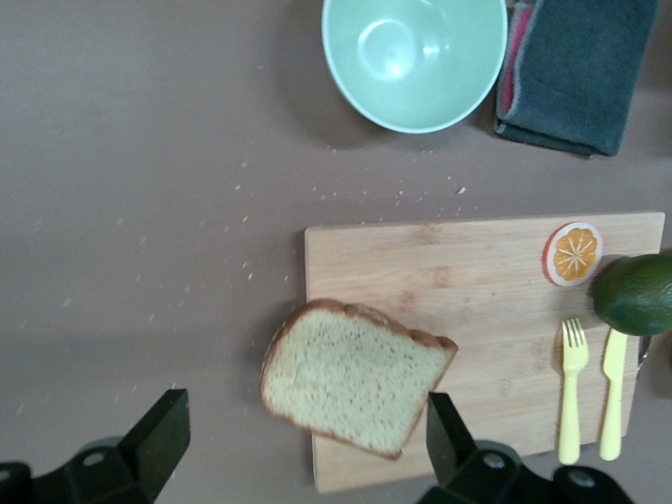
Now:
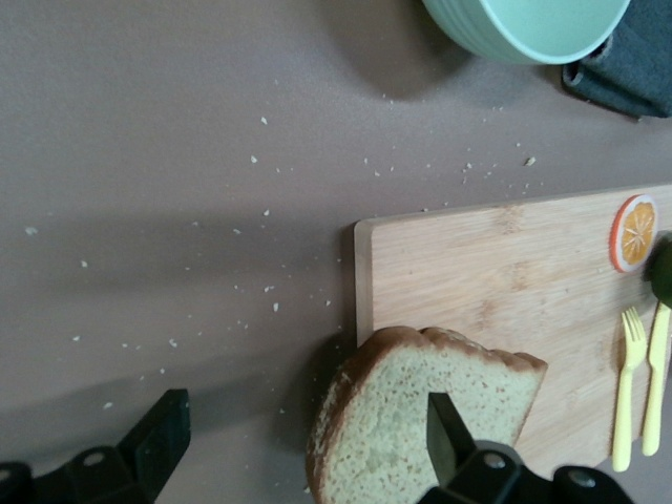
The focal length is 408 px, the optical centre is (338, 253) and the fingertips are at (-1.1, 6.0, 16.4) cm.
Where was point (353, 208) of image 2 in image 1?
[305, 219]
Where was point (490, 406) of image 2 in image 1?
[399, 367]
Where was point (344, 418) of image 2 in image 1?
[278, 348]
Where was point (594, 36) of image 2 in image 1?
[464, 108]
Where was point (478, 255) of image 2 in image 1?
[398, 258]
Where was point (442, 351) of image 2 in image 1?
[352, 318]
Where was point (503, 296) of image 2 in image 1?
[424, 290]
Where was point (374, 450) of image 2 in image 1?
[303, 376]
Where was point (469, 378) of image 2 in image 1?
[377, 342]
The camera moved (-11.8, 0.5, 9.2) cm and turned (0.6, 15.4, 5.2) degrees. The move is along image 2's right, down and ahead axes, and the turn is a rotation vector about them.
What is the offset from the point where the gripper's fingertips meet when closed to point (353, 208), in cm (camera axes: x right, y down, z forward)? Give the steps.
Same point in image 1: (305, 219)
Lens distortion: small
Without the rotation = (305, 219) rotated by (-0.6, -15.4, -5.2) degrees = (187, 230)
Parallax in x = 187 − 353 = -166 px
Pixels from centre = 187 − 338 = -151 px
Depth = (focal length × move right − pixels from centre × move ahead) / parallax = (408 × (-11.8) − (-151) × 9.2) / (-166) = (-4814.4 − (-1389.2)) / (-166) = -3425.2 / (-166) = 20.6 cm
Right of the camera = (x − centre x) × depth / focal length = (353 − 338) × 20.6 / 408 = 0.8 cm
Down from the camera = (y − centre y) × depth / focal length = (208 − 253) × 20.6 / 408 = -2.3 cm
Offset = (right, down, depth) − fingertips = (0.8, -2.3, 20.6) − (-1.1, 6.0, 16.4) = (1.9, -8.3, 4.2) cm
Between the fingers? no
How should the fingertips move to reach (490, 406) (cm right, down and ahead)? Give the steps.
Same point in image 1: (399, 367)
Lens distortion: small
Without the rotation = (399, 367) rotated by (-0.6, -15.4, -5.2) degrees = (299, 370)
Parallax in x = 299 − 490 = -191 px
Pixels from centre = 299 − 338 = -39 px
Depth = (focal length × move right − pixels from centre × move ahead) / parallax = (408 × (-11.8) − (-39) × 9.2) / (-191) = (-4814.4 − (-358.8)) / (-191) = -4455.6 / (-191) = 23.3 cm
Right of the camera = (x − centre x) × depth / focal length = (490 − 338) × 23.3 / 408 = 8.7 cm
Down from the camera = (y − centre y) × depth / focal length = (406 − 253) × 23.3 / 408 = 8.7 cm
Offset = (right, down, depth) − fingertips = (8.7, 8.7, 23.3) − (-1.1, 6.0, 16.4) = (9.8, 2.7, 6.9) cm
Between the fingers? no
